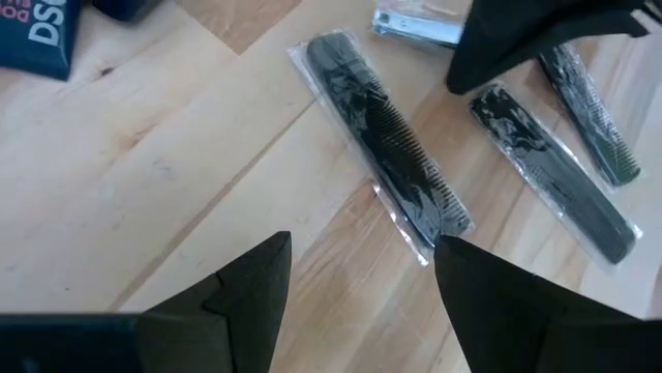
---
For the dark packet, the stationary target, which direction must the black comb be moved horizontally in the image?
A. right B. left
B
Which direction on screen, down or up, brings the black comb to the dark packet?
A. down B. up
B
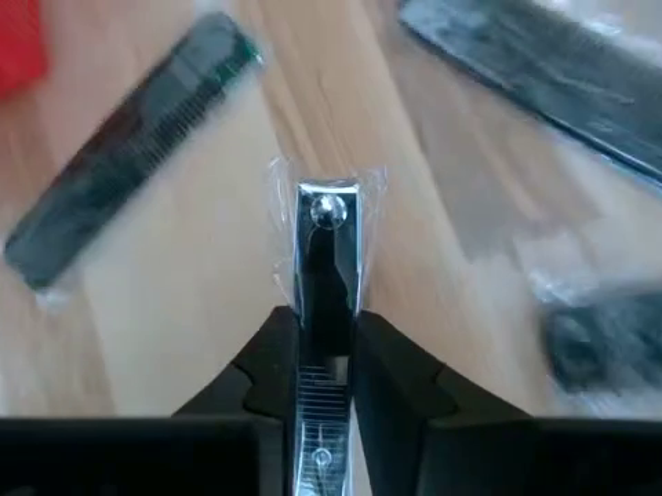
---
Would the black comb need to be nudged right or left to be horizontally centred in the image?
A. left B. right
B
